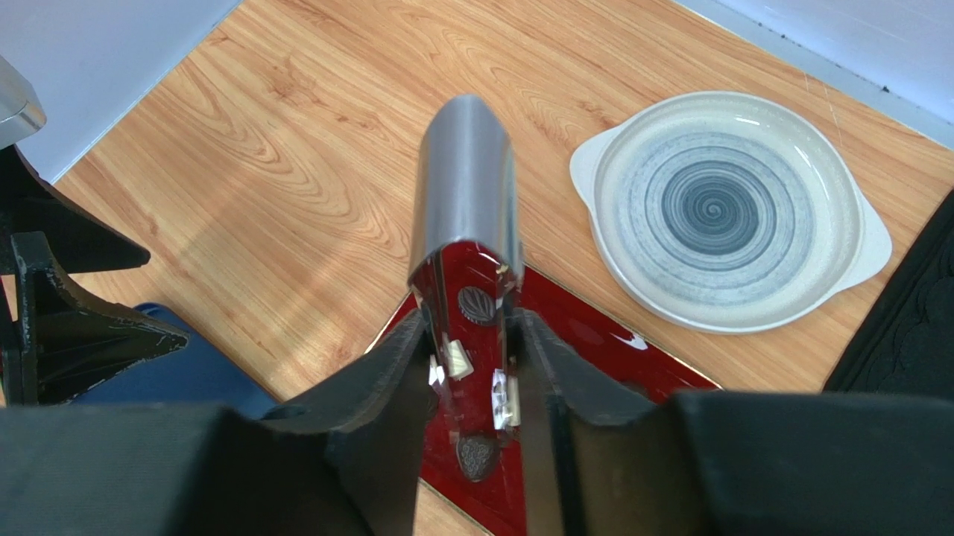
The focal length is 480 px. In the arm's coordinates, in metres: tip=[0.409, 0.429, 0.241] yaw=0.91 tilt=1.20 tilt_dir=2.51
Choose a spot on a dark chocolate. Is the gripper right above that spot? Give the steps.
Dark chocolate: at (478, 301)
Going straight down, the gripper lands at: (468, 321)
Offset right in the image ≈ 0.005 m
Offset up in the image ≈ 0.000 m
Image right, in the arm's axes = (cos(yaw), sin(yaw)) = (cos(0.91), sin(0.91)) = (0.614, 0.790)
Image up, in the arm's axes = (-sin(yaw), cos(yaw)) = (-0.790, 0.614)
Move = offset right × image right + offset up × image up = 0.005 × (0.614, 0.790) + 0.000 × (-0.790, 0.614) = (0.003, 0.004) m
Target = tip + move = (0.409, 0.429) + (0.003, 0.004) = (0.412, 0.433) m
Length of the move = √(0.003² + 0.004²) = 0.005 m
Lined up (within 0.02 m)? 0.005 < 0.02, so yes
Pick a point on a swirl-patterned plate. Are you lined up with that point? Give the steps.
Swirl-patterned plate: at (728, 212)
Going straight down, the gripper lands at: (468, 321)
Offset right in the image ≈ 0.177 m
Offset up in the image ≈ 0.120 m
Image right, in the arm's axes = (cos(yaw), sin(yaw)) = (cos(0.91), sin(0.91)) = (0.614, 0.790)
Image up, in the arm's axes = (-sin(yaw), cos(yaw)) = (-0.790, 0.614)
Move = offset right × image right + offset up × image up = 0.177 × (0.614, 0.790) + 0.120 × (-0.790, 0.614) = (0.014, 0.214) m
Target = tip + move = (0.409, 0.429) + (0.014, 0.214) = (0.423, 0.643) m
Length of the move = √(0.014² + 0.214²) = 0.214 m
Lined up (within 0.02 m)? 0.214 ≥ 0.02, so no
